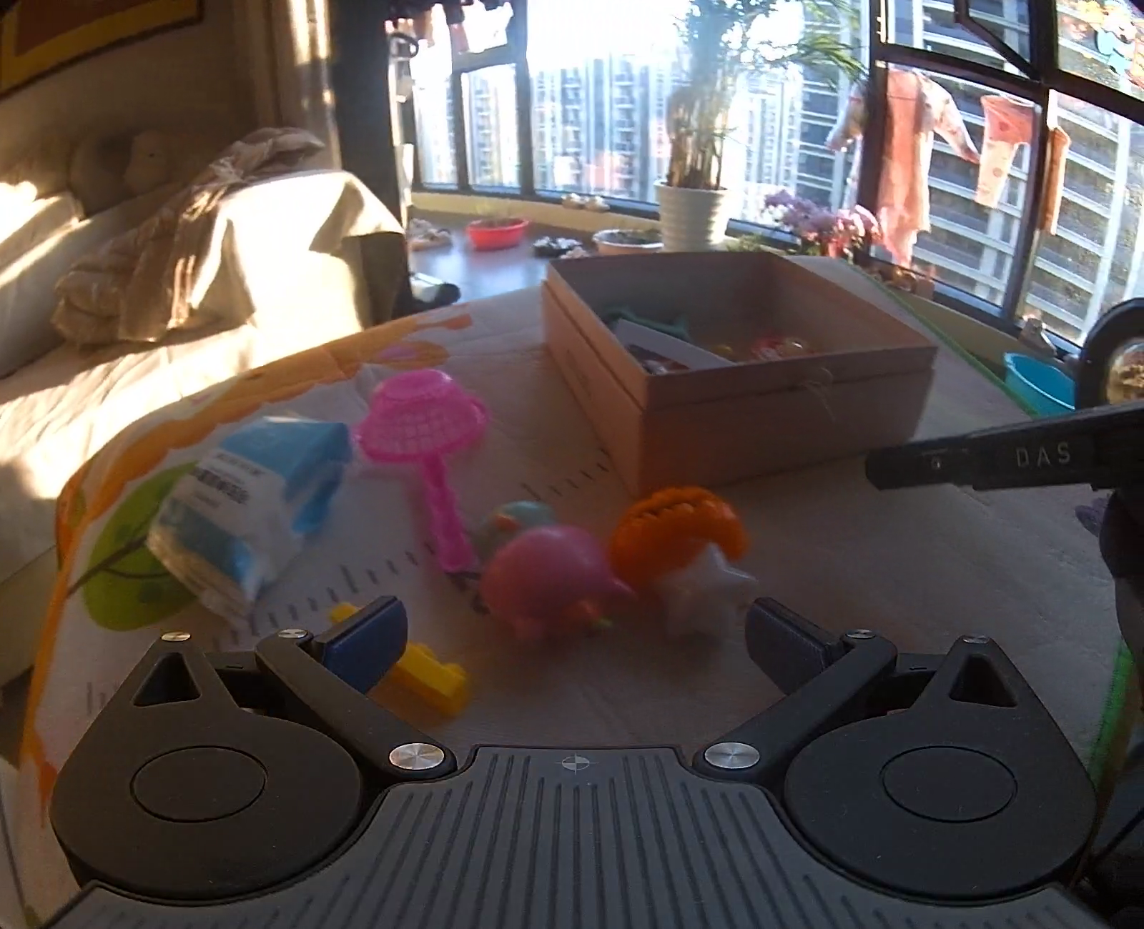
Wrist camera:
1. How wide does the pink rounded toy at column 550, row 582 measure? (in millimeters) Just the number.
44
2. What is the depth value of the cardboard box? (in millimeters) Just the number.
243
